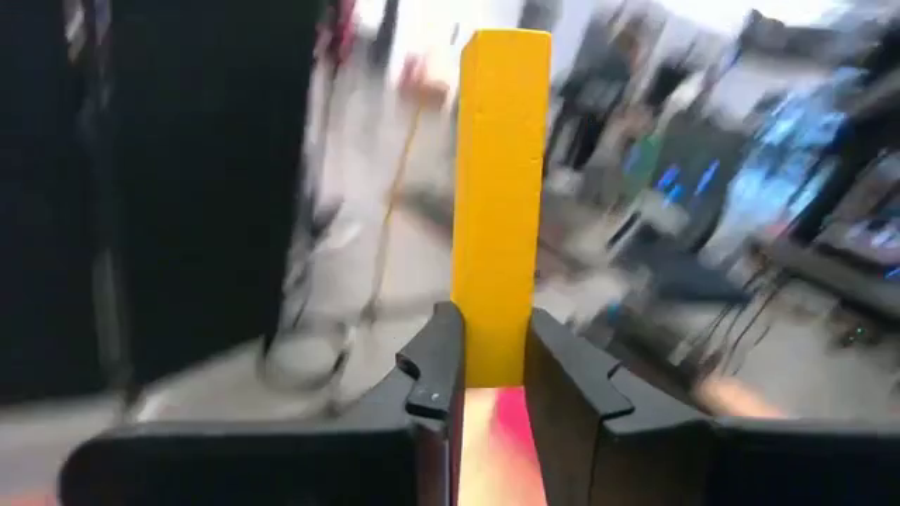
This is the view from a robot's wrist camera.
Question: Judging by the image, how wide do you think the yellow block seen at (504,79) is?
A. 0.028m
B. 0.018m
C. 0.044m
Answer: B

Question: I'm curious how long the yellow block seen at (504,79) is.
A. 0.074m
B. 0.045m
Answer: A

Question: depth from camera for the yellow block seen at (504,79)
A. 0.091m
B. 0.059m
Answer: A

